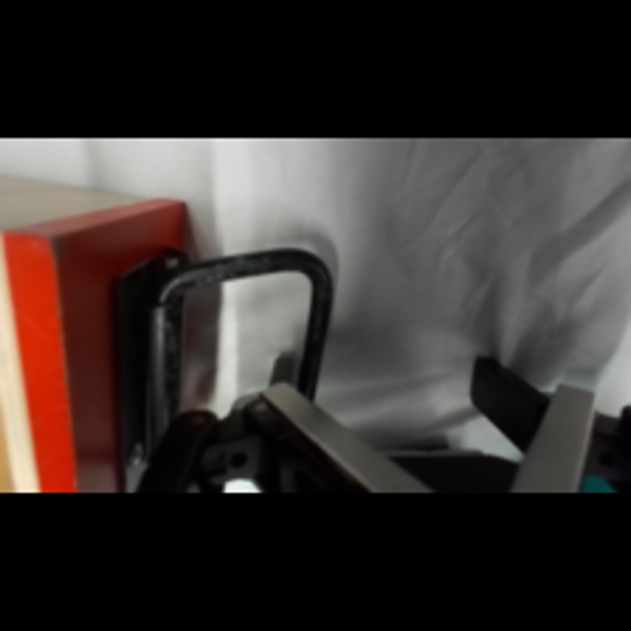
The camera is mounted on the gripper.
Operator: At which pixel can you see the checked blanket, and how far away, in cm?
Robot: There isn't a checked blanket in this view.
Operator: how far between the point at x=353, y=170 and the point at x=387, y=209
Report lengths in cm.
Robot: 1.9 centimetres
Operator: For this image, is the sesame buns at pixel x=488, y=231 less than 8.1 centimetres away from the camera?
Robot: This photo doesn't show any sesame buns.
